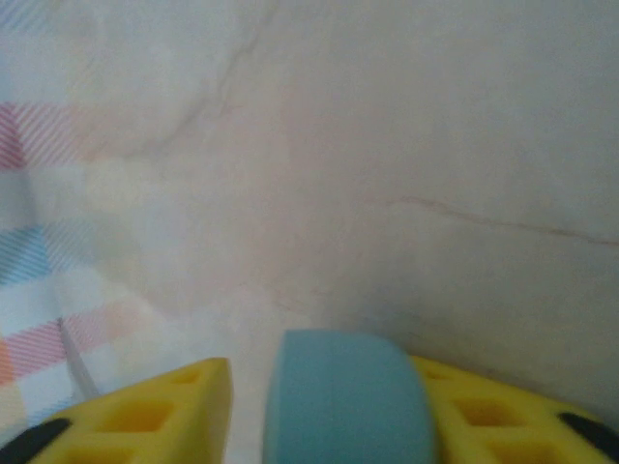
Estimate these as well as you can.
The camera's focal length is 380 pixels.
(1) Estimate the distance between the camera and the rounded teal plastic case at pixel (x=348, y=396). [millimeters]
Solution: 67
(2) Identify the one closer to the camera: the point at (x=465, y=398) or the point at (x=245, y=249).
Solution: point at (x=465, y=398)
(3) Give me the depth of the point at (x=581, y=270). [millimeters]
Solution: 60
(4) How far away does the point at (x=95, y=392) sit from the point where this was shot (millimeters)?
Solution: 497
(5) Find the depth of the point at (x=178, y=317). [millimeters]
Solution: 201
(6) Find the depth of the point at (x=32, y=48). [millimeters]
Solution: 305
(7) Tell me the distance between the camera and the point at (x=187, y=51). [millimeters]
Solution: 132
